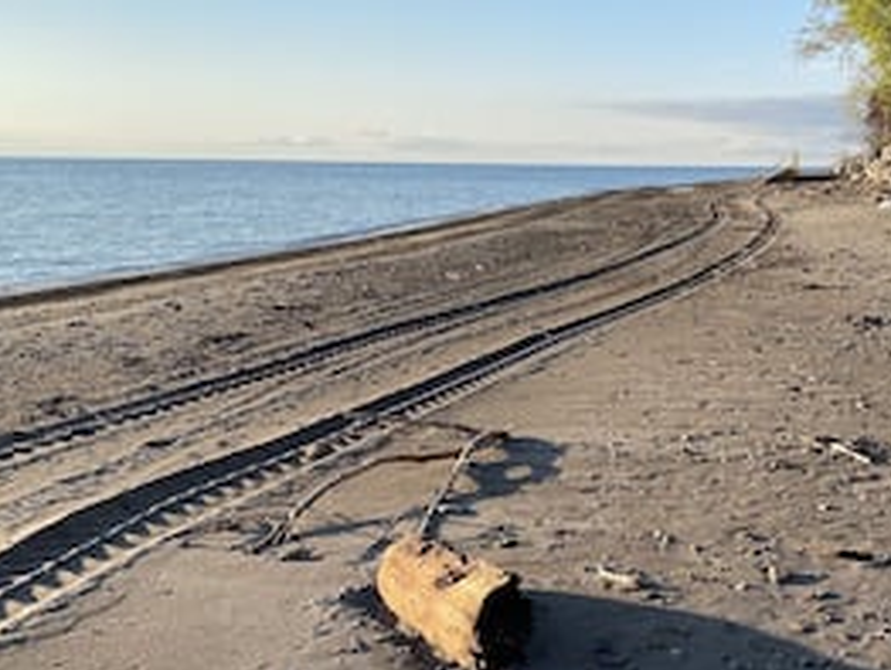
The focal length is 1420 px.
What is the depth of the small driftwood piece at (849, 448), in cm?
777.3
